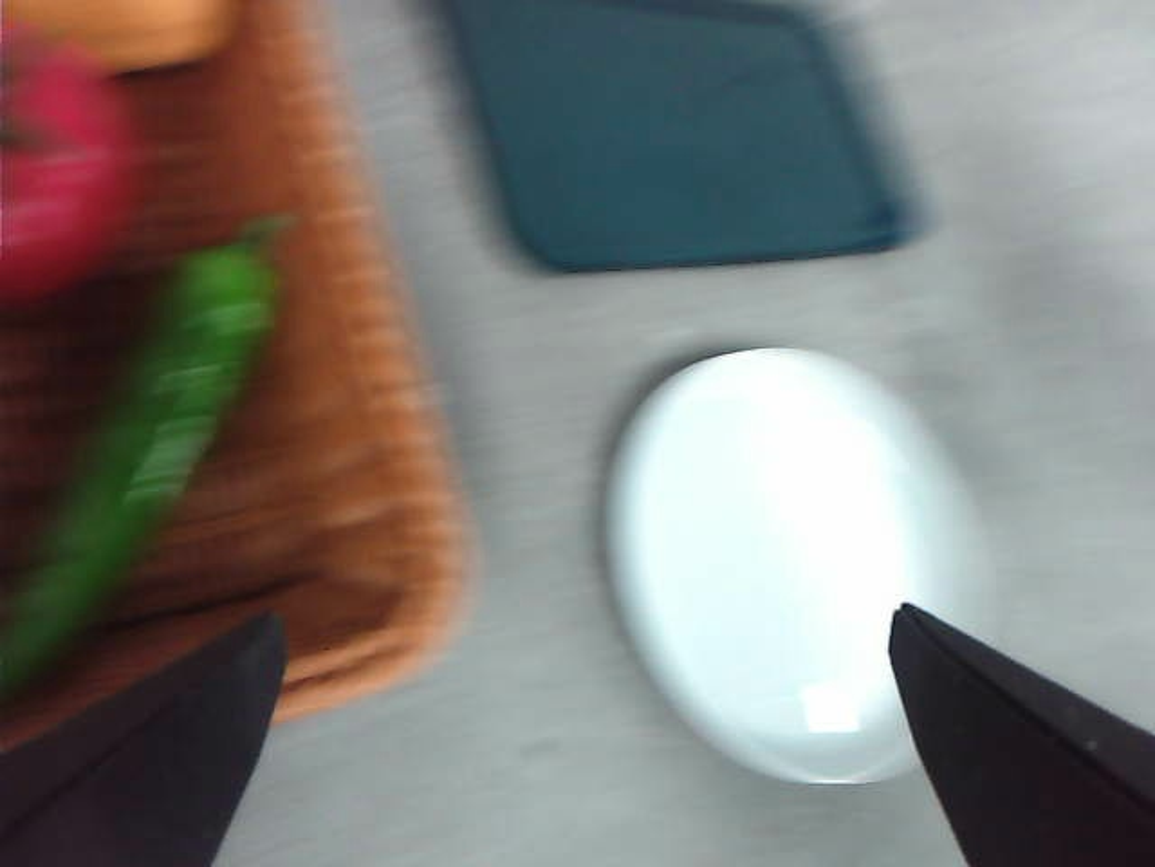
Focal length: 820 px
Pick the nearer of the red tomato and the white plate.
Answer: The red tomato.
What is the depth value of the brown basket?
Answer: 25.9 centimetres.
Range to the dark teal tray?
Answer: 39.7 centimetres.
